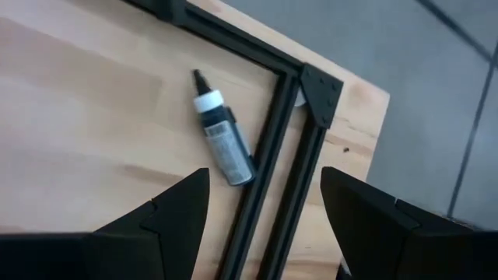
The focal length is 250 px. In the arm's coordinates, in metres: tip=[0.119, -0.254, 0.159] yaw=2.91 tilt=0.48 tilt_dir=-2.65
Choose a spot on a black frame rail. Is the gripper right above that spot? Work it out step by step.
Black frame rail: at (177, 12)
Where the gripper would land: (200, 148)
Gap right in the picture ≈ -0.025 m
Gap up in the picture ≈ 0.125 m
Picture right, in the arm's axes = (cos(yaw), sin(yaw)) = (cos(2.91), sin(2.91)) = (-0.973, 0.230)
Picture up, in the arm's axes = (-sin(yaw), cos(yaw)) = (-0.230, -0.973)
Move = gap right × picture right + gap up × picture up = -0.025 × (-0.973, 0.230) + 0.125 × (-0.230, -0.973) = (-0.004, -0.127) m
New position = tip + move = (0.119, -0.254) + (-0.004, -0.127) = (0.115, -0.381) m
Distance to move = √((-0.004)² + (-0.127)²) = 0.127 m
Lined up (within 0.02 m)? 0.127 ≥ 0.02, so no
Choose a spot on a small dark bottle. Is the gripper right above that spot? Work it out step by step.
Small dark bottle: at (230, 151)
Where the gripper would land: (200, 148)
Gap right in the picture ≈ 0.025 m
Gap up in the picture ≈ 0.000 m
Picture right, in the arm's axes = (cos(yaw), sin(yaw)) = (cos(2.91), sin(2.91)) = (-0.973, 0.230)
Picture up, in the arm's axes = (-sin(yaw), cos(yaw)) = (-0.230, -0.973)
Move = gap right × picture right + gap up × picture up = 0.025 × (-0.973, 0.230) + 0.000 × (-0.230, -0.973) = (-0.024, 0.006) m
New position = tip + move = (0.119, -0.254) + (-0.024, 0.006) = (0.095, -0.248) m
Distance to move = √((-0.024)² + 0.006²) = 0.025 m
Lined up (within 0.02 m)? 0.025 ≥ 0.02, so no
